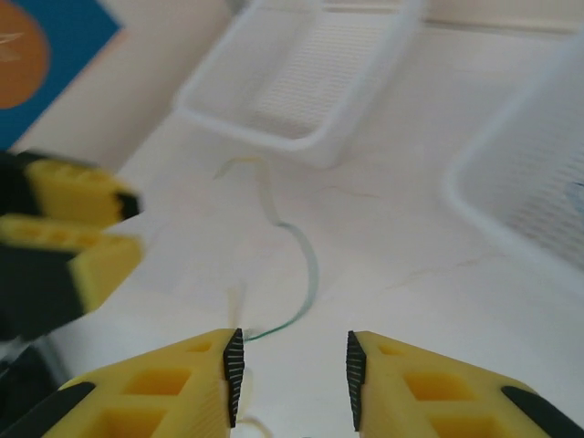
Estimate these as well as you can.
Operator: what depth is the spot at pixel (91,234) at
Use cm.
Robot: 18.0 cm
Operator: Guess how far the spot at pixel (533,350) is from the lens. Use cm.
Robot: 30.3 cm
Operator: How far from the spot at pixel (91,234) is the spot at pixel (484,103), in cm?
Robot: 44.6 cm
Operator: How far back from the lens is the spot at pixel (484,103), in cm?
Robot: 43.3 cm
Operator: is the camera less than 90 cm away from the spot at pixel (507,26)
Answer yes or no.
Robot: yes
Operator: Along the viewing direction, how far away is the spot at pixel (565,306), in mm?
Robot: 309 mm
